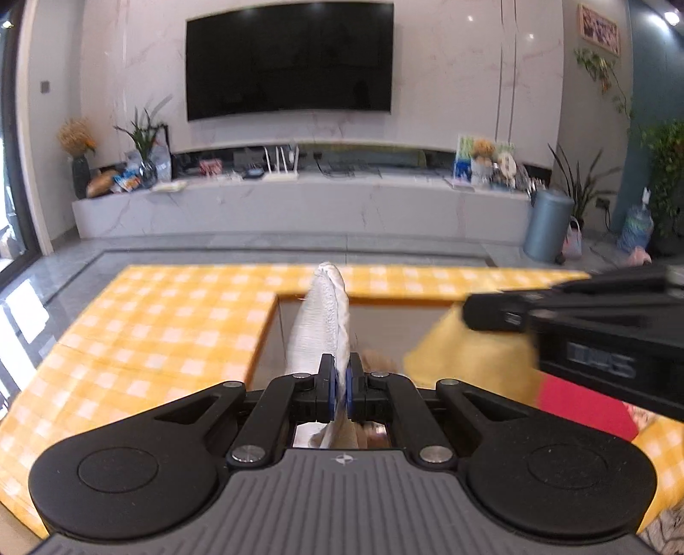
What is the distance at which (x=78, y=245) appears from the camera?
5.707 feet

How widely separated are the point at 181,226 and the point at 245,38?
1.202 metres

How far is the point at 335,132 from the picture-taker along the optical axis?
1722 mm

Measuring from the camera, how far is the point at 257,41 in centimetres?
133.2

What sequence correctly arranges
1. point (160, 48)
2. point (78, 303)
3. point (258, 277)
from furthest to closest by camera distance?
point (160, 48) → point (78, 303) → point (258, 277)

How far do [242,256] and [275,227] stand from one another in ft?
1.045

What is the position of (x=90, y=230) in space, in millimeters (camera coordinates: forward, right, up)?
(1782, -1844, 425)

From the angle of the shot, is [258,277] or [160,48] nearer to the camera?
[258,277]

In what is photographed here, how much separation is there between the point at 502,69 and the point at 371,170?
1091mm

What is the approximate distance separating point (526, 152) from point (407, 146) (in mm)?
811

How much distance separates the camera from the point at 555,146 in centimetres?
164.8

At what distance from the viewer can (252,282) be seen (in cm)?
57.5

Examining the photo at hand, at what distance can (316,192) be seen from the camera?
1.673m

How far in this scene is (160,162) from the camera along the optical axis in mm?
1748

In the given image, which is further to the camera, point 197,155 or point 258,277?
point 197,155

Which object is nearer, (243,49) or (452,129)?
(243,49)

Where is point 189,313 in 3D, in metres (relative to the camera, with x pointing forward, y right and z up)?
(0.488, -0.255, -0.042)

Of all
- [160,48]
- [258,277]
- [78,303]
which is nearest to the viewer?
[258,277]

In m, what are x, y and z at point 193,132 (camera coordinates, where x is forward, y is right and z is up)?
(1.697, -0.942, 0.990)

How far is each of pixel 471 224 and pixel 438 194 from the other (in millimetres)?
275

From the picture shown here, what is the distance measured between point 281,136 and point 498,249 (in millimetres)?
1437

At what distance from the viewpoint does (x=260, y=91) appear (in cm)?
149.8

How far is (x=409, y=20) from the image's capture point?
51.89 inches
